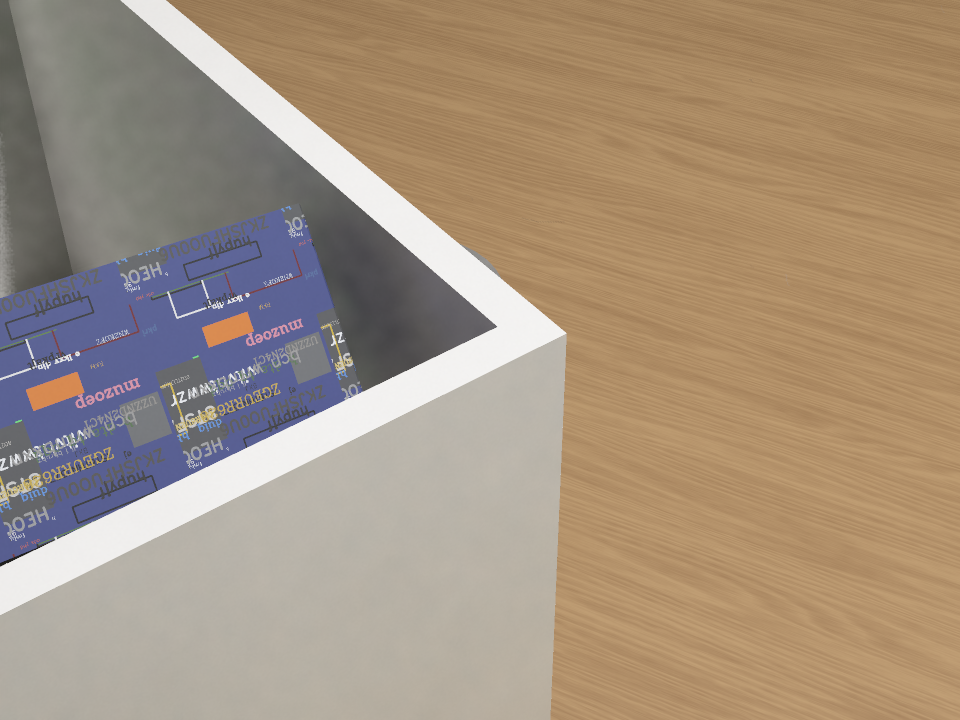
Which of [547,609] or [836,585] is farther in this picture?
[836,585]

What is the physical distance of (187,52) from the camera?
53.5 cm

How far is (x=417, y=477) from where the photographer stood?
413 mm

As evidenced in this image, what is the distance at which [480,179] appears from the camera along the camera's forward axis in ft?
2.82

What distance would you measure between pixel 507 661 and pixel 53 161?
1.231ft

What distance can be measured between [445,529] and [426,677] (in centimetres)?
6.4

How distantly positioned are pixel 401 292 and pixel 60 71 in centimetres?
27.7

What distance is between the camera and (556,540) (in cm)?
47.5

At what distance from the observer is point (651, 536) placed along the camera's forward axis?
2.152ft

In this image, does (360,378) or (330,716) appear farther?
(360,378)

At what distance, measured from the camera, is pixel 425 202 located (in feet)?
2.77

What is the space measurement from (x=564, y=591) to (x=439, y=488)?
0.738 feet

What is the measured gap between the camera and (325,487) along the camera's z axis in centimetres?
39.1

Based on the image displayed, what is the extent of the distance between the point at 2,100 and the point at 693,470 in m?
0.37

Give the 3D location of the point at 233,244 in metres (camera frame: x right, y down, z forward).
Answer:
(-0.070, -0.033, 0.428)

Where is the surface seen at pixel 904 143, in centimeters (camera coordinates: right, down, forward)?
(25.0, -12.8, 88.6)

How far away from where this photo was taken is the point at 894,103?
3.013 feet

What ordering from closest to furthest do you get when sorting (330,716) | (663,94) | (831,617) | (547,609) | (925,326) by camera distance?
(330,716) → (547,609) → (831,617) → (925,326) → (663,94)

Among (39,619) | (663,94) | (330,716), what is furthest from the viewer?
(663,94)

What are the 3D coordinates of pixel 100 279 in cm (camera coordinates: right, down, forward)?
(-10.3, -2.2, 40.8)

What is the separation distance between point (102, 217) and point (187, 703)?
35.0 cm

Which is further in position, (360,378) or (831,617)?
(831,617)

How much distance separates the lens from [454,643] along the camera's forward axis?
472 mm
